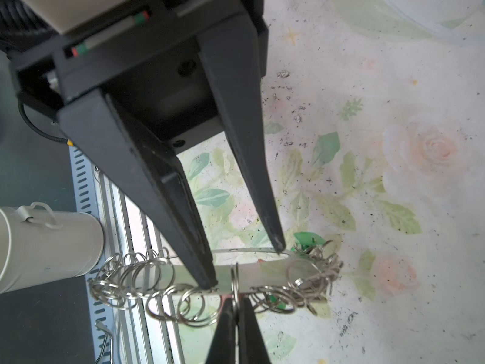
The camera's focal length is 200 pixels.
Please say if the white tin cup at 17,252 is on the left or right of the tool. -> Left.
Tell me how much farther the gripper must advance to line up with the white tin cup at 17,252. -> 4.1 in.
